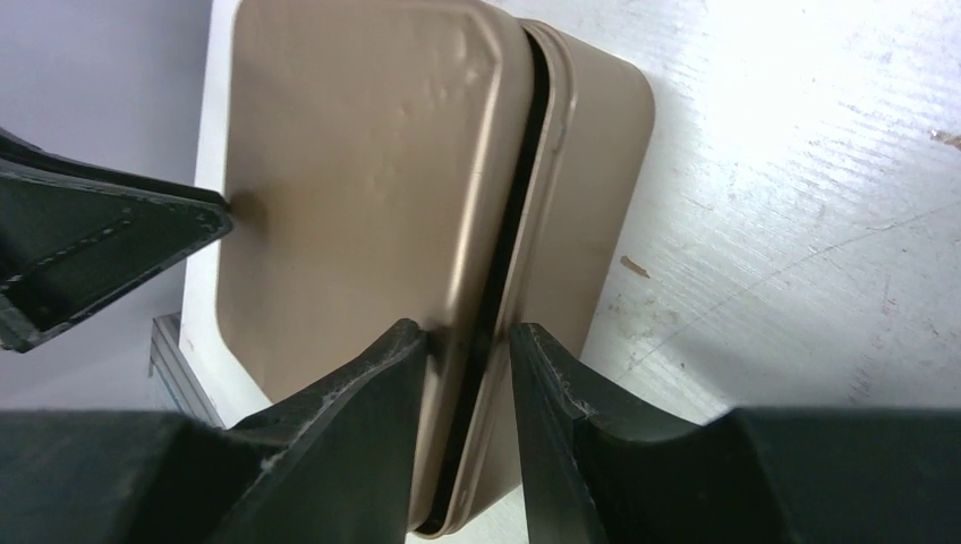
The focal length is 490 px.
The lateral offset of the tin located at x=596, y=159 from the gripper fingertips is 0.039 metres to the right.
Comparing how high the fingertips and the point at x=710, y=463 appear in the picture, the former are higher.
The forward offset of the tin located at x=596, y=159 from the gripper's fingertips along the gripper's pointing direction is 0.038 metres.
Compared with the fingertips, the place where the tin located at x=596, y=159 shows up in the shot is higher.
